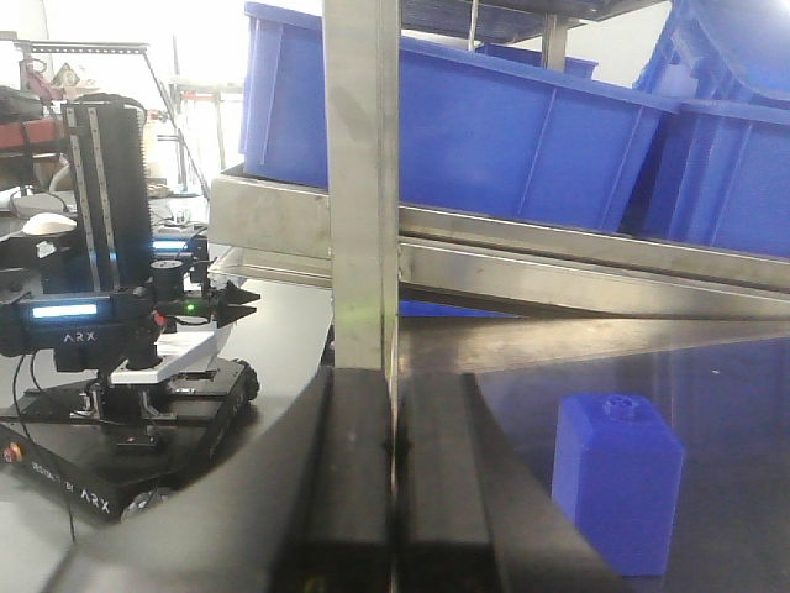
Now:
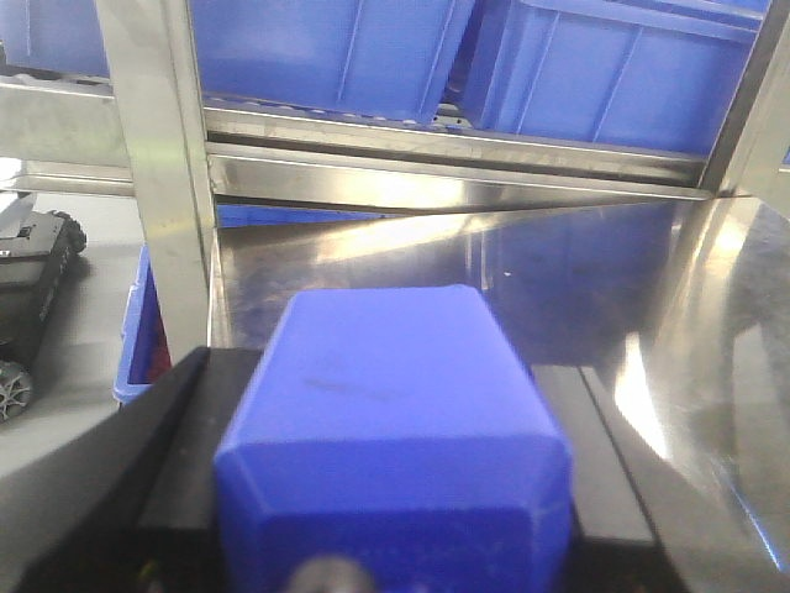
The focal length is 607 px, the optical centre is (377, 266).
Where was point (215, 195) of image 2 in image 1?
[401, 283]
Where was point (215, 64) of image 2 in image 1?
[409, 183]
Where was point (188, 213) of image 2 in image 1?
[375, 298]
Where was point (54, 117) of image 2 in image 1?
[275, 211]
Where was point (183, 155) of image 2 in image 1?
[378, 241]
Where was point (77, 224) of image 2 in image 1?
[254, 372]
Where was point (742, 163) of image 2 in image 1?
out of view
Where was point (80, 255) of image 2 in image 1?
[252, 402]
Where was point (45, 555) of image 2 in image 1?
on the gripper
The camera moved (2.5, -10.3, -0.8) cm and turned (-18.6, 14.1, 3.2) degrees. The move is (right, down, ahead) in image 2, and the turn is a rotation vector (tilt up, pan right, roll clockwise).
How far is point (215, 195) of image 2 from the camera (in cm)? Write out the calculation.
In image 1: (401, 283)
Lens distortion: small
With the camera's turn undone = (401, 283) rotated by (18.6, -14.1, -3.2) degrees = (241, 81)
Shift in y = 81 - 195 = -114 px
Pixels from centre = 81 - 266 = -185 px
Depth = (focal length * move down - pixels from centre * move ahead) / shift = (607 * (-10.3) - (-185) * (-0.8)) / (-114) = (-6252.1 - 148) / (-114) = -6400.1 / (-114) = 56.1 cm
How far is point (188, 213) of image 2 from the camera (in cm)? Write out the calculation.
In image 1: (375, 298)
Lens distortion: small
With the camera's turn undone = (375, 298) rotated by (18.6, -14.1, -3.2) degrees = (214, 98)
Shift in y = 98 - 213 = -115 px
Pixels from centre = 98 - 266 = -168 px
Depth = (focal length * move down - pixels from centre * move ahead) / shift = (607 * (-10.3) - (-168) * (-0.8)) / (-115) = (-6252.1 - 134.4) / (-115) = -6386.5 / (-115) = 55.5 cm
